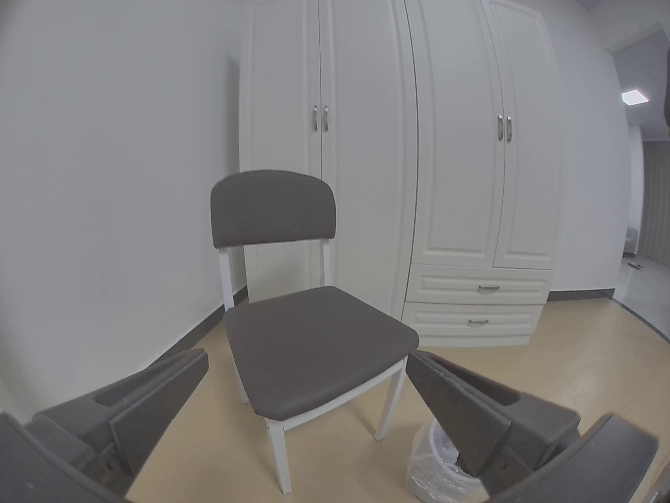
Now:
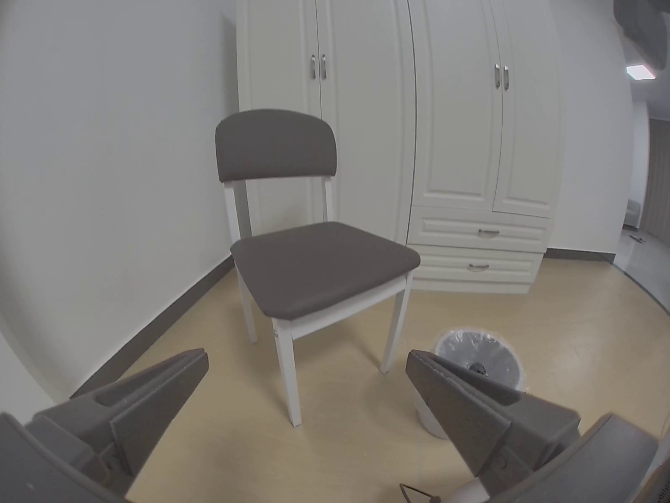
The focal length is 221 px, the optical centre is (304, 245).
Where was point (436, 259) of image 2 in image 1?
[434, 316]
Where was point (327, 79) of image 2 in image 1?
[329, 131]
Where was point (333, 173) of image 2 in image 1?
[332, 235]
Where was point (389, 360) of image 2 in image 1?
[384, 428]
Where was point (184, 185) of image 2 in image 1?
[180, 233]
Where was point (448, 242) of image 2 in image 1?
[447, 299]
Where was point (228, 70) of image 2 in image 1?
[231, 114]
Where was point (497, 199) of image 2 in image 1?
[498, 254]
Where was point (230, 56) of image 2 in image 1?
[233, 99]
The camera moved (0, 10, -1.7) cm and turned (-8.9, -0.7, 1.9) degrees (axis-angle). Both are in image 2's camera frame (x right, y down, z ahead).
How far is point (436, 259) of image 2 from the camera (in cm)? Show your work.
In image 1: (434, 316)
Lens distortion: too large to triangulate
Depth: about 97.7 cm
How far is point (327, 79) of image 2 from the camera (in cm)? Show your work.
In image 1: (329, 131)
Lens distortion: too large to triangulate
Depth: about 79.7 cm
